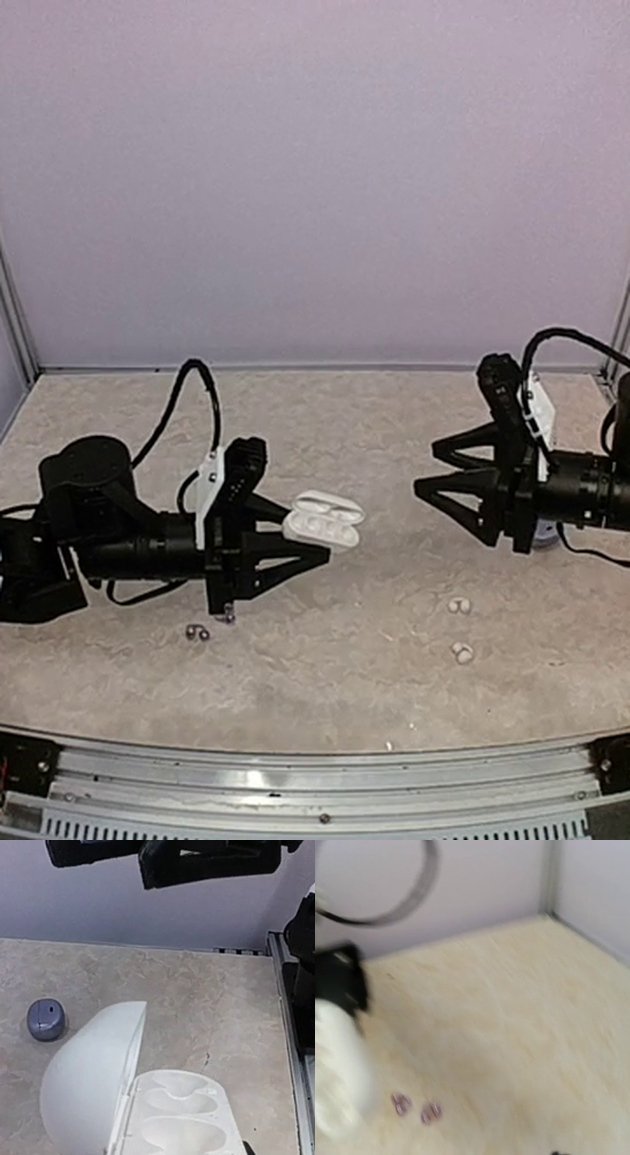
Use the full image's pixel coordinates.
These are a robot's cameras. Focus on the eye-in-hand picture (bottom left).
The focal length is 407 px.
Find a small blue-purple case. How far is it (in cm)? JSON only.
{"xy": [46, 1018], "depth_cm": 48.1}
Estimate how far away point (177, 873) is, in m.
0.145
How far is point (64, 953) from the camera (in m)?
0.665
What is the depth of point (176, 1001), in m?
0.554
